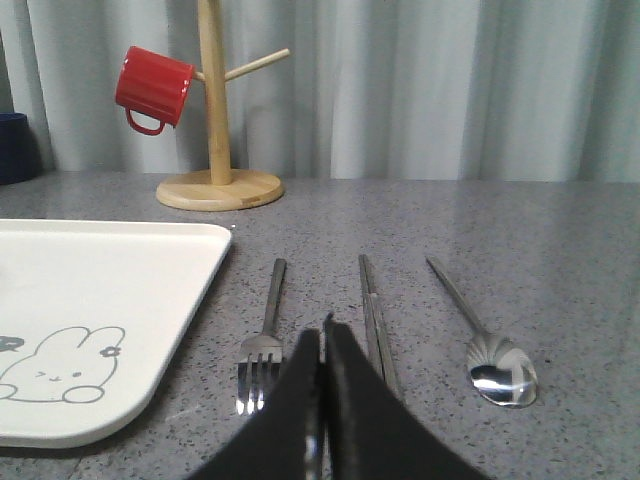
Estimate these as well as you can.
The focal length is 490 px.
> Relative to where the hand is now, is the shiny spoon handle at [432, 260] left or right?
Right
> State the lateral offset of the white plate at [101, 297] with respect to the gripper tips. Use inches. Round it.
6 in to the left
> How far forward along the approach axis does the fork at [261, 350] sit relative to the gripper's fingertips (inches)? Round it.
6 in
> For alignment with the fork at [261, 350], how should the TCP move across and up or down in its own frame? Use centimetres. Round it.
4 cm to the left, 9 cm down
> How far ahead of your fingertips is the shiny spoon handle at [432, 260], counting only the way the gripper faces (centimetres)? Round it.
29 cm
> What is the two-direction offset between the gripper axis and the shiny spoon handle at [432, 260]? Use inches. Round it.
4 in to the right, 4 in down
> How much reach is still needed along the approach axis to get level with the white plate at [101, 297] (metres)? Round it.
0.21 m
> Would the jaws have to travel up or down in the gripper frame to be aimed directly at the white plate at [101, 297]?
Down
